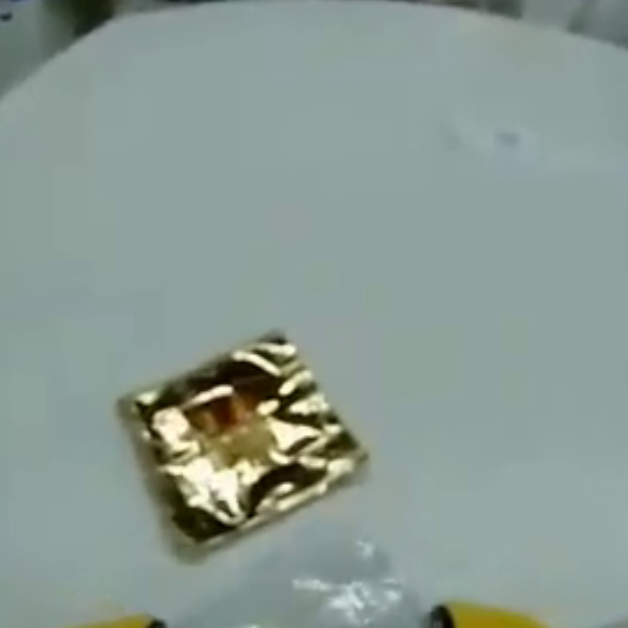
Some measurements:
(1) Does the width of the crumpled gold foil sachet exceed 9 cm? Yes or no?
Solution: No.
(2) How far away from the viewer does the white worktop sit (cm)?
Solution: Its depth is about 20.9 cm.
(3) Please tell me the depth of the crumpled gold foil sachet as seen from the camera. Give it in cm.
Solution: It's roughly 15.5 cm from the lens.
